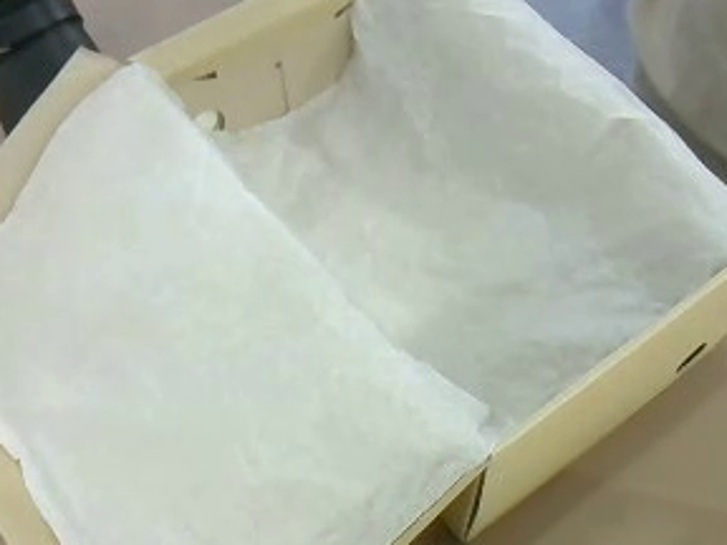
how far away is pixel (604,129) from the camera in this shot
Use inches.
20.1 inches

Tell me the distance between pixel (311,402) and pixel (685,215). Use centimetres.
23.4 centimetres

